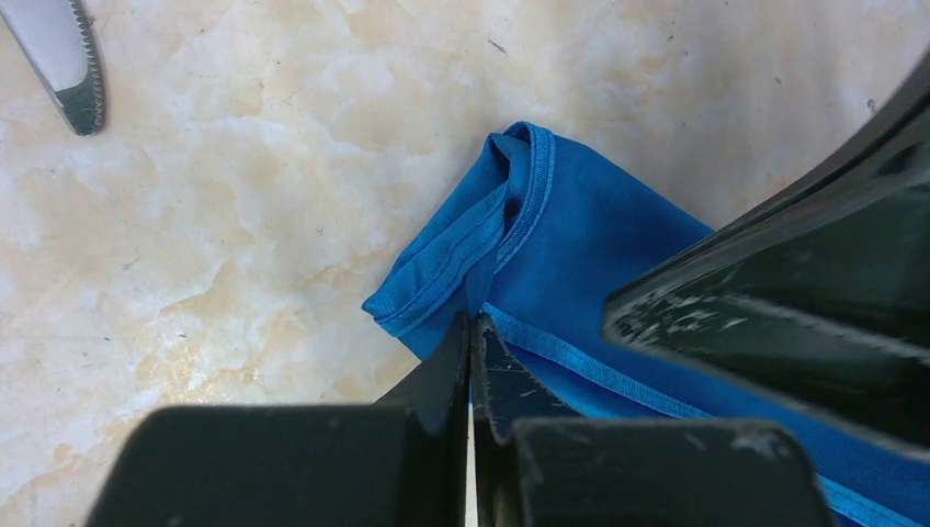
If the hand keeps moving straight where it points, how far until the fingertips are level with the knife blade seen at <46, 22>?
About 0.066 metres along the axis.
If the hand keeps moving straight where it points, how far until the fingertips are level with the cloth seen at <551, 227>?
About 0.035 metres along the axis.
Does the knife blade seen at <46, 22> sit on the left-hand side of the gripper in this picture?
Yep.
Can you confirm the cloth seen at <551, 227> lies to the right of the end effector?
Yep.
